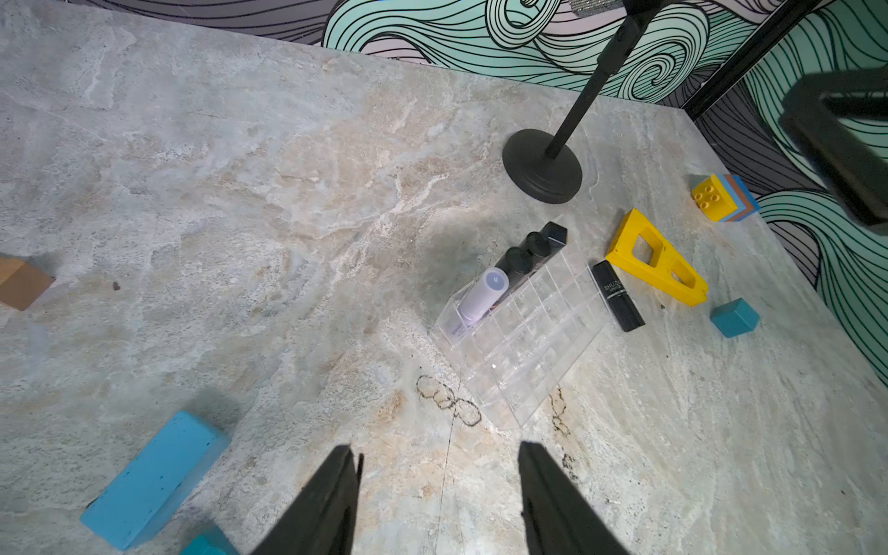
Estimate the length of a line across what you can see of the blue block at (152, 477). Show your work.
Real span ≈ 3.4 cm
Edges: (133, 459), (180, 503)
Apparent span = √((180 - 133)² + (503 - 459)²) = 64 px
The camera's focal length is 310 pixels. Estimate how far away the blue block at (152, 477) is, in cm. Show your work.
Depth = focal length · real span / apparent span = 310 · 3.4 / 64 = 16.5 cm
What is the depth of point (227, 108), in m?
0.32
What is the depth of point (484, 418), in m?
0.26
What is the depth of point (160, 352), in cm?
21.6
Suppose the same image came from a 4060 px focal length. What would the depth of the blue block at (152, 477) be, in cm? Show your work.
Depth = focal length · real span / apparent span = 4060 · 3.4 / 64 = 215.7 cm
